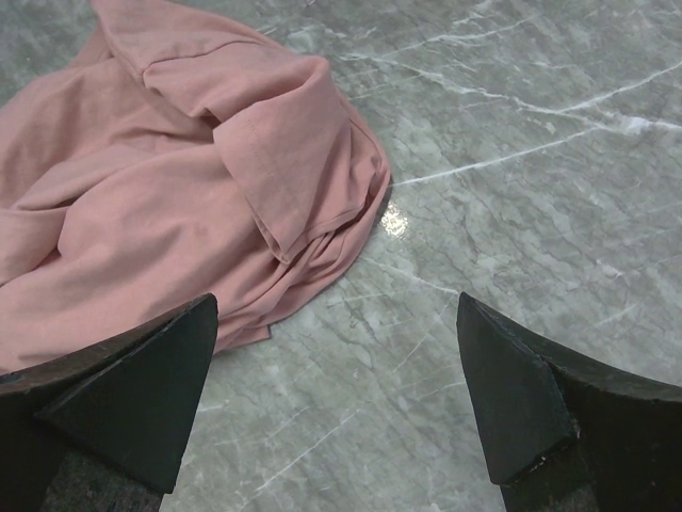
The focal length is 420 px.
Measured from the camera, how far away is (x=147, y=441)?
99 mm

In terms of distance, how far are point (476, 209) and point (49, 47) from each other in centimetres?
39.5

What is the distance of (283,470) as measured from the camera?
0.910ft

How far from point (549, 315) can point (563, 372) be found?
212 millimetres

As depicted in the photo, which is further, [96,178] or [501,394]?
[96,178]

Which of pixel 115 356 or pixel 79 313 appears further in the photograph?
pixel 79 313

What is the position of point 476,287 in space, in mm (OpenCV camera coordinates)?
(86, 22, 281)

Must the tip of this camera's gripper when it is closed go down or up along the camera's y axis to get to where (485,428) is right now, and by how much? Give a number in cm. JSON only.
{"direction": "down", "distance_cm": 3.1}

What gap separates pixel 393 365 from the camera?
0.916 feet

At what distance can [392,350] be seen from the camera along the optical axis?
0.922 feet

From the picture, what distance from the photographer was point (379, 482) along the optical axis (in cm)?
26.8

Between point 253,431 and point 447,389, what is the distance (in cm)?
13.4

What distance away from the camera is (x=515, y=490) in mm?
96

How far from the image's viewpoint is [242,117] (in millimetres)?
243

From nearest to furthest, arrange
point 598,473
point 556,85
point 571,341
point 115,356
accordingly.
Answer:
point 598,473 → point 115,356 → point 571,341 → point 556,85

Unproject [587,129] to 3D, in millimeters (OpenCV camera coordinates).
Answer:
(166, -86, 289)

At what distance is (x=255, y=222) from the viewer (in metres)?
0.258

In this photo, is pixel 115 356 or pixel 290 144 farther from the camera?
pixel 290 144

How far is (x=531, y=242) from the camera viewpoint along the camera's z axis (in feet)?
0.921

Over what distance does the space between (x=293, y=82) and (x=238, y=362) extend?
0.626ft

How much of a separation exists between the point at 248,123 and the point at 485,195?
16.4cm

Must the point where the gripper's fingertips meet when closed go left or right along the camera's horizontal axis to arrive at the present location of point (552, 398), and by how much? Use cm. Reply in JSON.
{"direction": "right", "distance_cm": 4.4}

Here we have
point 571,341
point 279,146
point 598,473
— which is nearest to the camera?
point 598,473

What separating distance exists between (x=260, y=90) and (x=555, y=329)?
239 mm

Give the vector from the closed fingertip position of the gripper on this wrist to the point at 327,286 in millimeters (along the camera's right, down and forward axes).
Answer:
(-10, 4, 145)

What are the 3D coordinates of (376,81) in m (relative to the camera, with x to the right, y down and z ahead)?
(0.021, -0.131, 0.318)

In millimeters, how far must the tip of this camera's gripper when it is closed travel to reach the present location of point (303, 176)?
127
